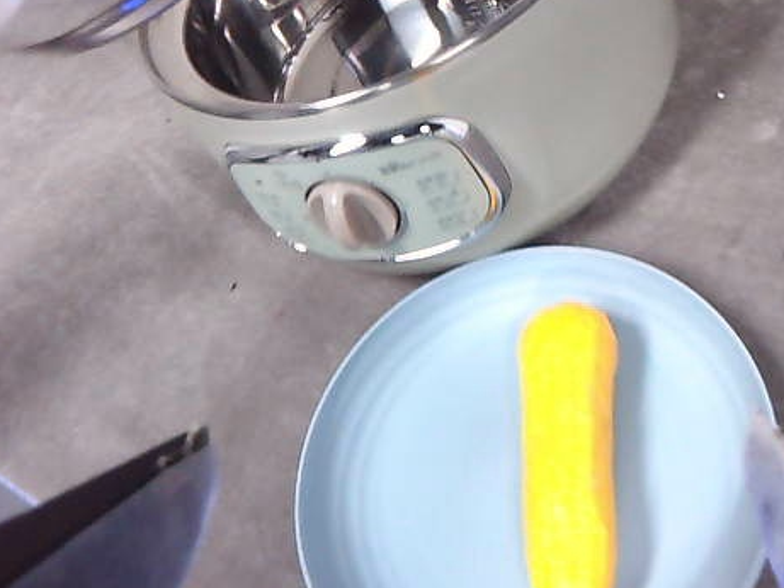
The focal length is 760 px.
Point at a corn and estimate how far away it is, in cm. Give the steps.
Position in the image: (568, 344)
Edge pixels: (524, 471), (611, 471)
Apparent span = 611 - 524 = 87 px
Real span: about 3.3 cm
Distance from the camera = focal length * real span / apparent span = 760 * 3.3 / 87 = 28.8 cm
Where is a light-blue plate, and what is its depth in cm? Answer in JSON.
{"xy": [410, 468], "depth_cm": 34.7}
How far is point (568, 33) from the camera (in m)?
0.297
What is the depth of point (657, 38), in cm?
34.6
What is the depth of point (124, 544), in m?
0.094
